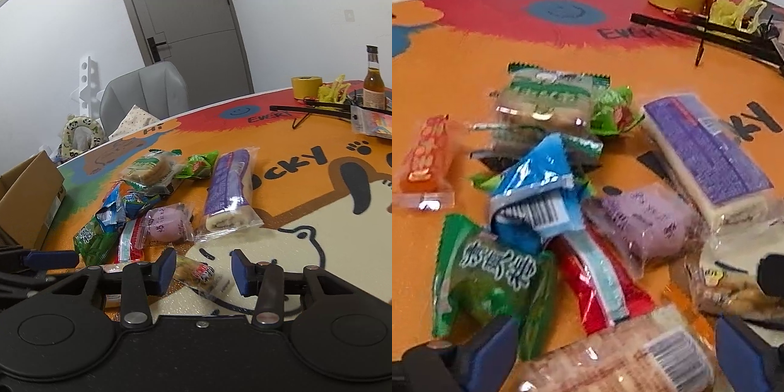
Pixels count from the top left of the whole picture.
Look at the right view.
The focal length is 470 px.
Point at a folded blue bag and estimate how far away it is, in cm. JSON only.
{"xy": [532, 189], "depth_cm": 19.5}
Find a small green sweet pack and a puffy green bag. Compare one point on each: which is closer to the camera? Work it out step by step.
Small green sweet pack: at (617, 110), depth ≈ 30.2 cm
Puffy green bag: at (492, 289), depth ≈ 17.0 cm
Comparison: 17.0 < 30.2
Closer: puffy green bag
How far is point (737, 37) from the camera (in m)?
0.55
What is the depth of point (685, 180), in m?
0.28
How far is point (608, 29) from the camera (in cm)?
49.1
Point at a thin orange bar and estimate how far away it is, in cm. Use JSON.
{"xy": [426, 164], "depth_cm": 23.1}
